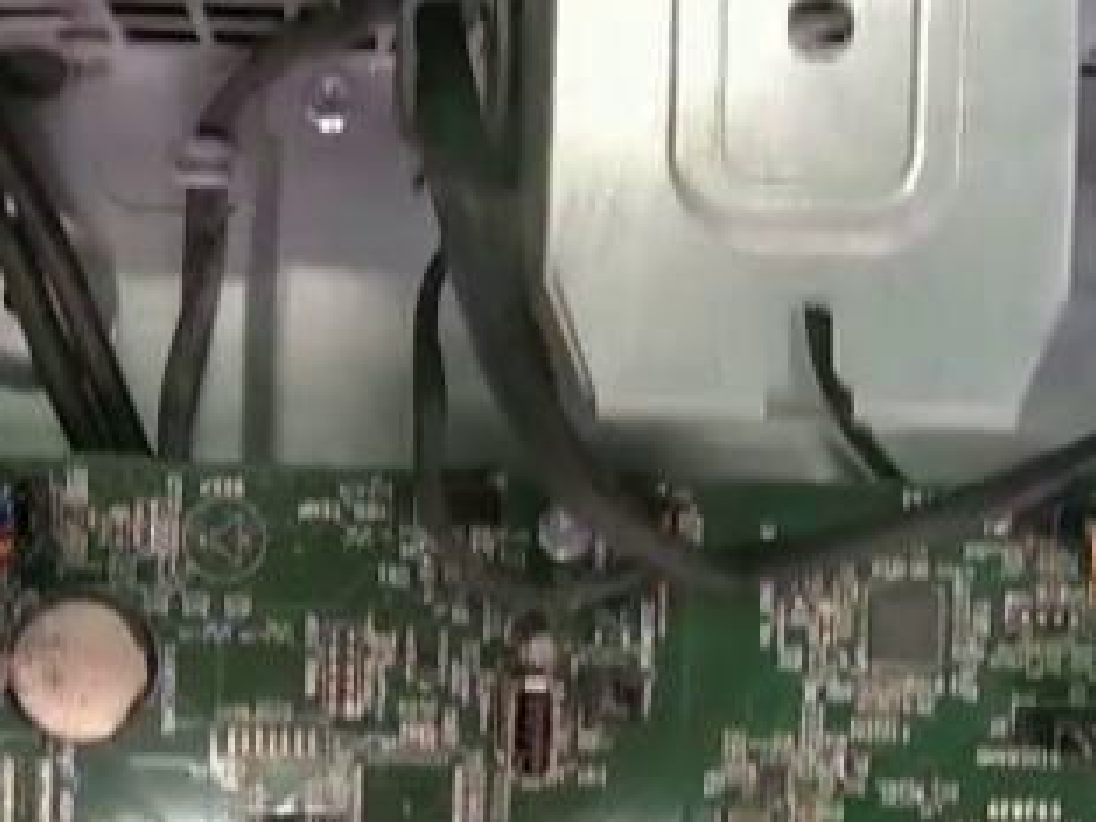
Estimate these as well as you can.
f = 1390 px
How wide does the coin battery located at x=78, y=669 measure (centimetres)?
2.0
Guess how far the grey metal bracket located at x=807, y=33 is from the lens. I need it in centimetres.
12.6
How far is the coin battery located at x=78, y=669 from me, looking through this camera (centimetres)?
20.1
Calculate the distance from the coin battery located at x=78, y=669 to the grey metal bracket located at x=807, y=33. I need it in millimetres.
132
